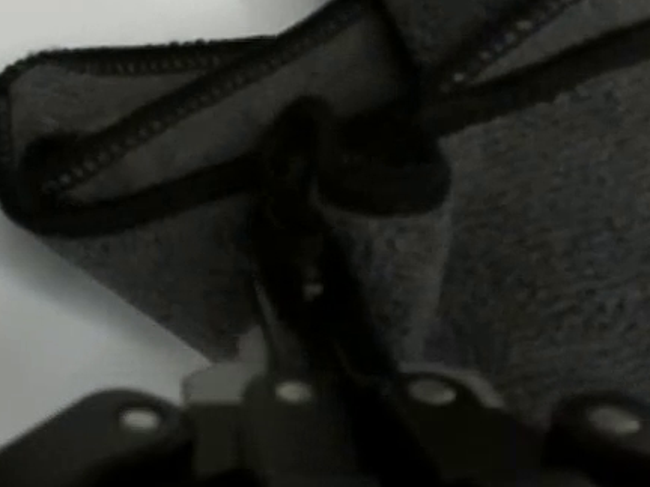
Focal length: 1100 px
Q: From where this photo was taken, how far away is the spot at (417, 212), in centimetres? Roughly is fine. Just the number.
A: 17
Q: depth from camera for the spot at (459, 38)
Give it in centimetres. Roughly is fine. Just the number.
A: 19
Q: How far is the spot at (82, 131) from me, looking through this camera, in centimetres? Roughly is fine. Just the number.
A: 21
Q: How far from the camera would you say the spot at (497, 78) is, in centimetres? Roughly is fine. Just the number.
A: 19
Q: What is the distance between the camera and the spot at (607, 224), in centimetres? Roughly is fine. Just the number.
A: 19
